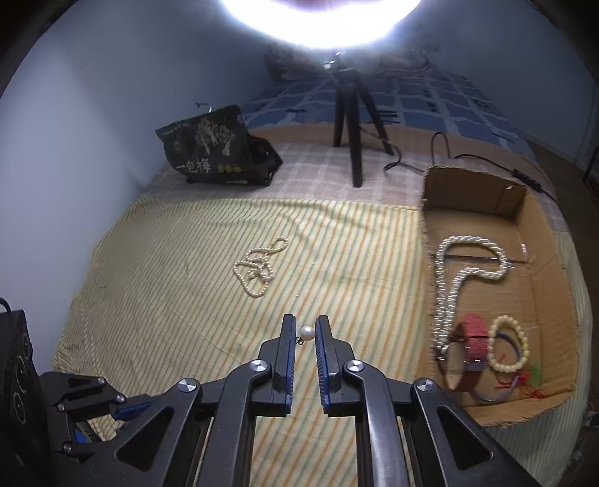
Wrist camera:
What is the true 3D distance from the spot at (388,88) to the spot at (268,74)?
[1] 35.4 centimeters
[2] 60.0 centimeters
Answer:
[2]
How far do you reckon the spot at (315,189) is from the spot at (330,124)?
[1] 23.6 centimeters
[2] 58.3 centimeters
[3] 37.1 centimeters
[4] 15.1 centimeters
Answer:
[1]
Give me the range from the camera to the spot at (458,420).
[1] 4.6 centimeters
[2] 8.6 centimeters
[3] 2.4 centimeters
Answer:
[1]
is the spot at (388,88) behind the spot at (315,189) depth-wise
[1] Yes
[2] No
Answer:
[1]
